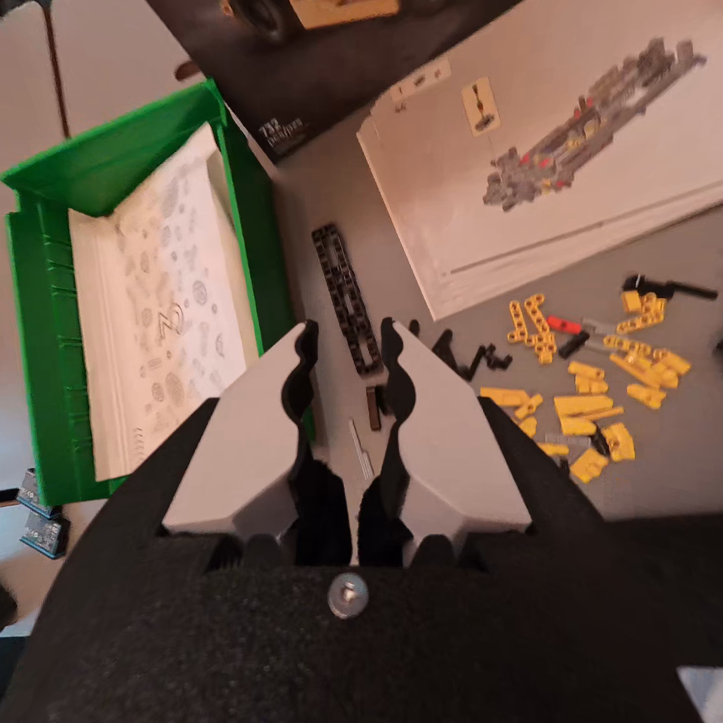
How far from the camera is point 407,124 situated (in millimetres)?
300

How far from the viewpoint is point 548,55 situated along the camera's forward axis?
10.47 inches

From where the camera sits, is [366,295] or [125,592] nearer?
[125,592]

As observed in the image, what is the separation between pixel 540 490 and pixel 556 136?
310 mm

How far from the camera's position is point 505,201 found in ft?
0.922

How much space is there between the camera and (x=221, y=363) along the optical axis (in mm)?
246

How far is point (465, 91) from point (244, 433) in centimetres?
34.3

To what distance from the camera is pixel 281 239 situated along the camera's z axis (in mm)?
326

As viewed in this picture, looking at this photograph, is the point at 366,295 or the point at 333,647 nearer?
the point at 333,647

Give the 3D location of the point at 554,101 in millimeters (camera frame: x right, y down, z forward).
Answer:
(152, -206, 269)

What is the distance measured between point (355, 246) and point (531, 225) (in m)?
0.148

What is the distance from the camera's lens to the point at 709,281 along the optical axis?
251 millimetres

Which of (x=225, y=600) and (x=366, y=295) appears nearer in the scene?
(x=225, y=600)

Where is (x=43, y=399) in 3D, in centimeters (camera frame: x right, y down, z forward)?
(-26.6, 3.1, 26.9)

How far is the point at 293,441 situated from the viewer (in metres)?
0.080

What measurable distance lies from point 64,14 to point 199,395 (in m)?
0.506

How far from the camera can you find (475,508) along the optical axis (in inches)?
2.61

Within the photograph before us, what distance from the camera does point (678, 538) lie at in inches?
9.34

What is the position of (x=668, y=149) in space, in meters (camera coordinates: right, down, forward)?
(0.223, -0.154, 0.250)

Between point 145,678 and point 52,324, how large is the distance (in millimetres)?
353

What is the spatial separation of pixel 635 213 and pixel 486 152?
124 mm
